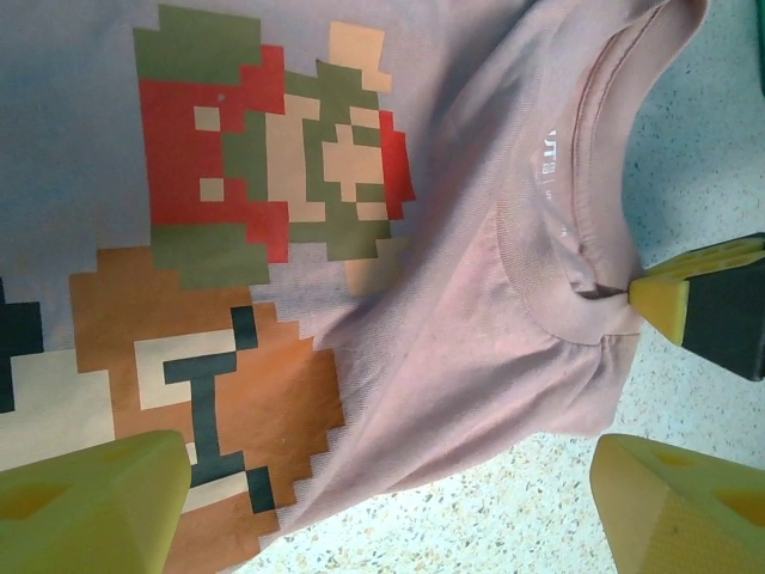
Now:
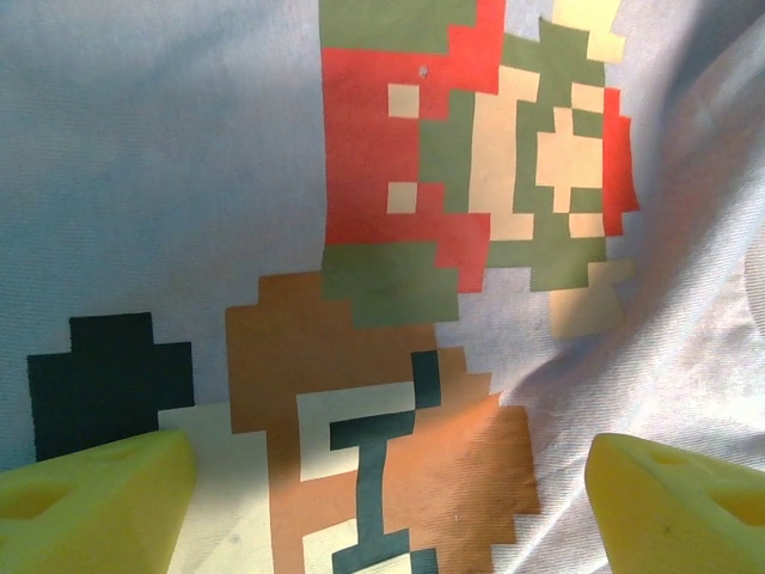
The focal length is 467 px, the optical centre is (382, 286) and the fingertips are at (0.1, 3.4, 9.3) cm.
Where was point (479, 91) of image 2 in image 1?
[269, 112]
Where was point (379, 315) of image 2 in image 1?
[202, 279]
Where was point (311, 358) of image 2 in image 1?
[145, 312]
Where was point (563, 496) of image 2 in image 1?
[361, 410]
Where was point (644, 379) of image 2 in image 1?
[411, 316]
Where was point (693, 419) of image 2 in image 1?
[474, 355]
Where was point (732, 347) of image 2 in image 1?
[495, 300]
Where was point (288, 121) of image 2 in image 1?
[112, 132]
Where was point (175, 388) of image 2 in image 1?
[25, 338]
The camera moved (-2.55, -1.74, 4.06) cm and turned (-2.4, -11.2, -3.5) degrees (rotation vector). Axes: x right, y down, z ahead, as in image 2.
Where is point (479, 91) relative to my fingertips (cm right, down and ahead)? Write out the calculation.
Match in image 1: (269, 112)
Lens distortion: small
With the camera's turn undone = (269, 112) rotated by (2.4, 11.2, 3.5) degrees = (373, 90)
Disparity in x = 373 - 479 = -106 px
Pixels from centre = 373 - 382 = -9 px
Depth = (focal length * move right - pixels from centre * move ahead) / disparity = (467 * (-2.55) - (-9) * 4.06) / (-106) = (-1190.85 - (-36.54)) / (-106) = -1154.31 / (-106) = 10.9 cm
Right of the camera = (x - centre x) * depth / focal length = (479 - 382) * 10.9 / 467 = 2.3 cm
Down from the camera = (y - centre y) * depth / focal length = (91 - 286) * 10.9 / 467 = -4.6 cm
From the fingertips = (right, down, depth) - fingertips = (2.3, -4.6, 10.9) - (0.1, 3.4, 9.3) = (2.2, -8.0, 1.6) cm
Would the fingertips close on that exact spot? no
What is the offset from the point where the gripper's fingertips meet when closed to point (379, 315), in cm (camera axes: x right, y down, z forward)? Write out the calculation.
Match in image 1: (202, 279)
Lens distortion: small
With the camera's turn undone = (202, 279) rotated by (2.4, 11.2, 3.5) degrees = (302, 253)
Disparity in x = 302 - 379 = -77 px
Pixels from centre = 302 - 382 = -80 px
Depth = (focal length * move right - pixels from centre * move ahead) / disparity = (467 * (-2.55) - (-80) * 4.06) / (-77) = (-1190.85 - (-324.8)) / (-77) = -866.05 / (-77) = 11.2 cm
Right of the camera = (x - centre x) * depth / focal length = (379 - 382) * 11.2 / 467 = -0.1 cm
Down from the camera = (y - centre y) * depth / focal length = (315 - 286) * 11.2 / 467 = 0.7 cm
From the fingertips = (right, down, depth) - fingertips = (-0.1, 0.7, 11.2) - (0.1, 3.4, 9.3) = (-0.2, -2.7, 1.9) cm
Would the fingertips close on that exact spot? no
